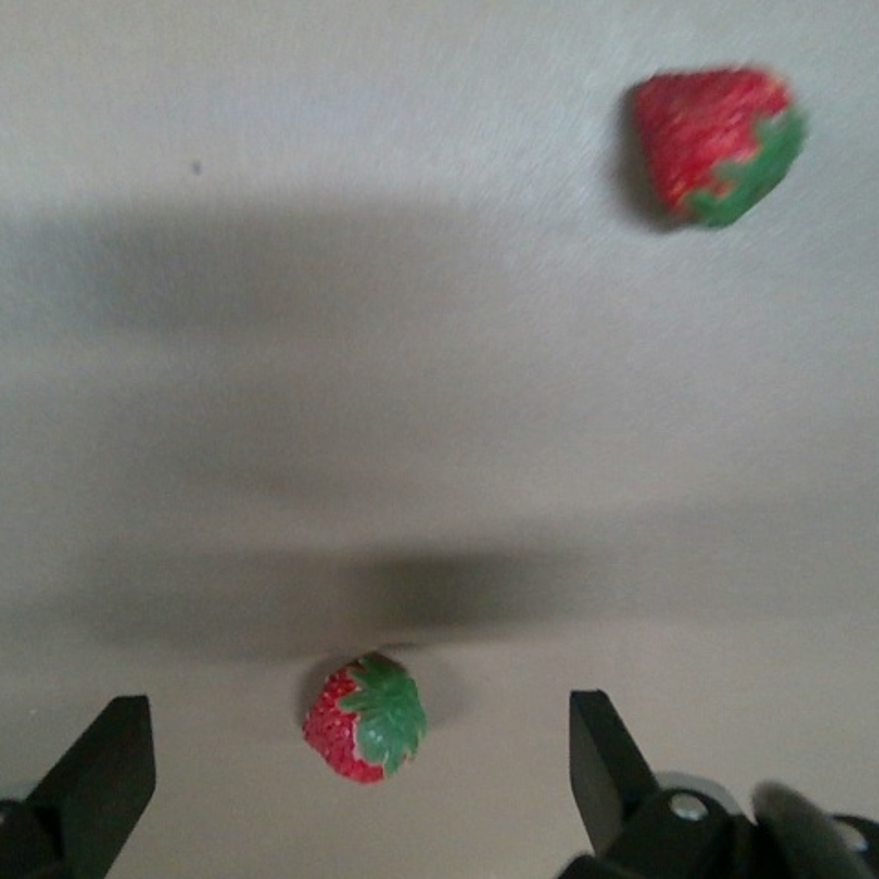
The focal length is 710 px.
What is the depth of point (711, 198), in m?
0.147
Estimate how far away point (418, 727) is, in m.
0.201
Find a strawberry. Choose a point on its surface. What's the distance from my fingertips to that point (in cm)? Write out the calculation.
Where the fingertips would meet: at (362, 700), depth: about 16.4 cm
Strawberry: at (720, 132), depth: about 14.2 cm
Forward = object depth - fingertip depth = 14.2 - 16.4 = -2.2 cm
Right of the fingertips: about 7.4 cm
Down from the fingertips: about -12.2 cm
Distance = sqrt(forward^2 + right^2 + down^2) = sqrt((-2.2)^2 + 7.4^2 + (-12.2)^2) = 14.4 cm
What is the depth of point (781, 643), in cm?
20.6
